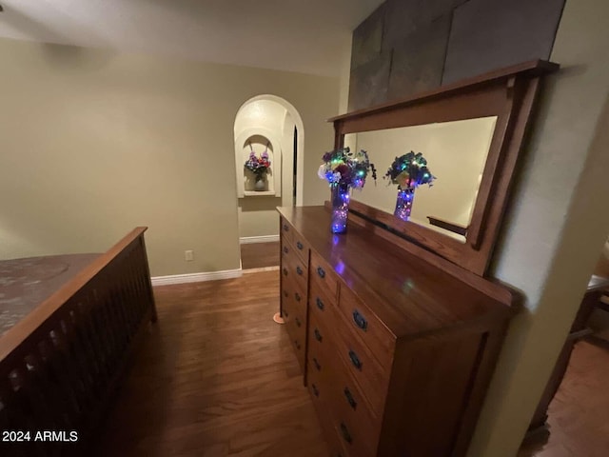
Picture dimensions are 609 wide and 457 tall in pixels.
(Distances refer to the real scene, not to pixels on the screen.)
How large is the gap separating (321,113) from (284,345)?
240 centimetres

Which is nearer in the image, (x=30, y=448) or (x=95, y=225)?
(x=30, y=448)

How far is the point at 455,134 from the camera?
1.01m

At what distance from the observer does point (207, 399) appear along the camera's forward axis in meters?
1.55

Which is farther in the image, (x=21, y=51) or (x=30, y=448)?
(x=21, y=51)

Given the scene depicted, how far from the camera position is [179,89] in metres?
2.35

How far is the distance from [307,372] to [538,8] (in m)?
1.89

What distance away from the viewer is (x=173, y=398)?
1550 mm

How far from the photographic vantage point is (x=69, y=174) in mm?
2328

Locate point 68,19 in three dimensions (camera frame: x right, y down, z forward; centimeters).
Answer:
(-156, -138, 163)

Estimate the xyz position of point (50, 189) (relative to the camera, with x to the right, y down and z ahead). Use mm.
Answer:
(-2388, -363, 2328)

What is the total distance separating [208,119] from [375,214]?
199 cm

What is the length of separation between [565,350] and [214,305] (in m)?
2.57

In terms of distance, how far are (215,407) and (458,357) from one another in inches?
56.1

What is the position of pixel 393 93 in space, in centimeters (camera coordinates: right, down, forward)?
(49, -74, 135)

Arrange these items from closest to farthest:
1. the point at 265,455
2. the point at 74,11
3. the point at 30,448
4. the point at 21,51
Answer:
1. the point at 30,448
2. the point at 265,455
3. the point at 74,11
4. the point at 21,51

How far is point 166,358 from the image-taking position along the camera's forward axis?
6.06 ft

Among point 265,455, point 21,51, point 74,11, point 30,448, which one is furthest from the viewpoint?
point 21,51

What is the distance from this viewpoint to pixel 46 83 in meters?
2.11

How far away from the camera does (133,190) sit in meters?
2.50

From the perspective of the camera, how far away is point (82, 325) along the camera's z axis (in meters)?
1.25

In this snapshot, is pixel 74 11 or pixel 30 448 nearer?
pixel 30 448

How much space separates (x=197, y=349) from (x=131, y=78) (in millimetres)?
2432
